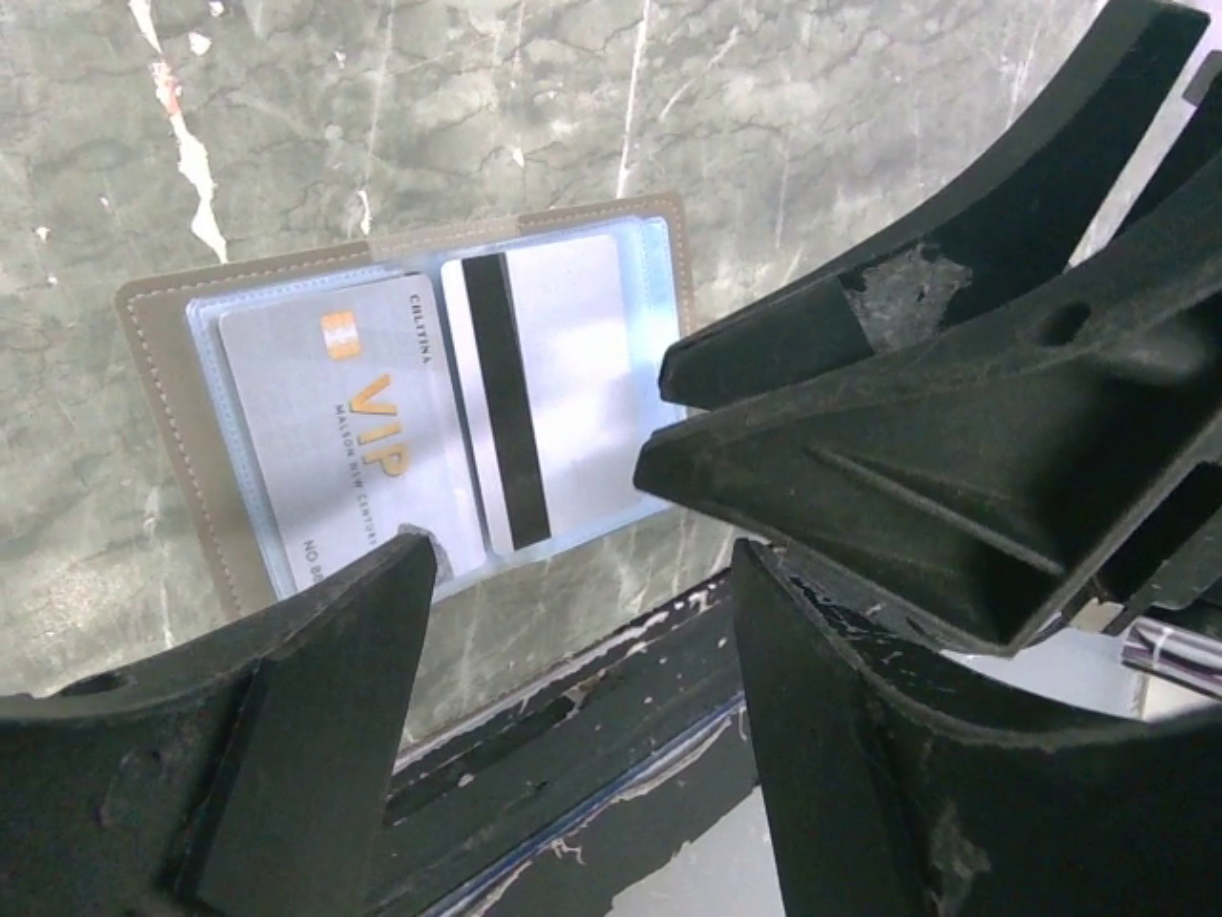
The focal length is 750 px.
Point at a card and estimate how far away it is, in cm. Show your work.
Pixel: (340, 371)
Endpoints: (258, 461), (460, 419)
Size in the image = √((460 - 258)² + (461 - 419)²) = 206 px
Physical size ≈ 5.2 cm
Distance from the camera = focal length · physical size / size in the image = 750 · 5.2 / 206 = 18.9 cm
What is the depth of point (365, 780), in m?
0.112
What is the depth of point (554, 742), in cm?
26.7
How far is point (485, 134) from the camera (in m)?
0.204
